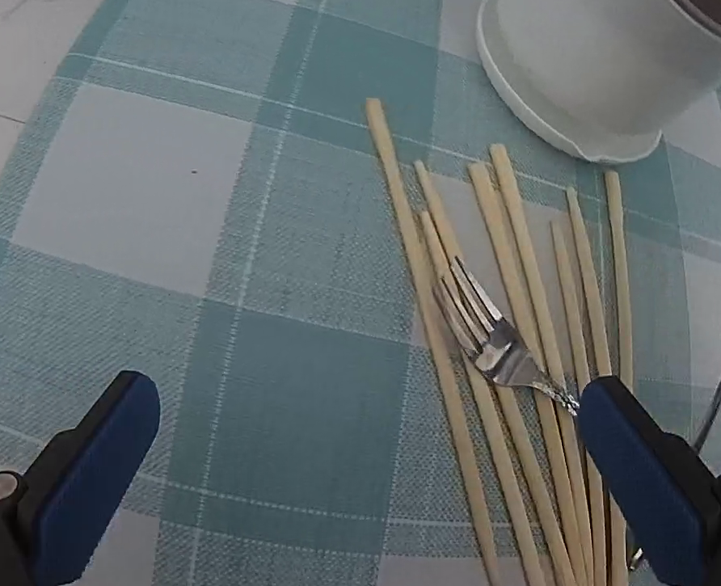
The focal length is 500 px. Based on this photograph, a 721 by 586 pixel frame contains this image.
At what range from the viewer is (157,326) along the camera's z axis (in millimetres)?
151

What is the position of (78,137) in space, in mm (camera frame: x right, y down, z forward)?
(-106, -55, 157)

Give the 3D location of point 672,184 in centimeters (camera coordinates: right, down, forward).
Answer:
(17.2, -5.6, 23.1)

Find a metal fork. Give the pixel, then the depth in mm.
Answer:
(487,336), 177 mm

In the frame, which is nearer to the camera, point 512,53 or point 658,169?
point 512,53

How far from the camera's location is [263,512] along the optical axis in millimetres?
145

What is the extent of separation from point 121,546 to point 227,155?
0.460 feet

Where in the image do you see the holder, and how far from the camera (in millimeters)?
(593,28), 148 millimeters

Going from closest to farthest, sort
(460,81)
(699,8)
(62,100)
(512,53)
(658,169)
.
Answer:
(699,8)
(62,100)
(512,53)
(460,81)
(658,169)

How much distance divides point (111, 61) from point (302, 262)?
0.116 metres

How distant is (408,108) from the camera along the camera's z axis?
19.9cm

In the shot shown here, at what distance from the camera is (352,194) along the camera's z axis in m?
0.182

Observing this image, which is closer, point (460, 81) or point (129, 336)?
point (129, 336)

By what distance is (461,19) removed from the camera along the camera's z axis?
22.4 cm

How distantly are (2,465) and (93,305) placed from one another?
0.210ft

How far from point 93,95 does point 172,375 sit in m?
0.112

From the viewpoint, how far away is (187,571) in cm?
13.3

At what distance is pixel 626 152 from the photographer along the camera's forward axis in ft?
0.667

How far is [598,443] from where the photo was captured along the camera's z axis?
0.314 feet
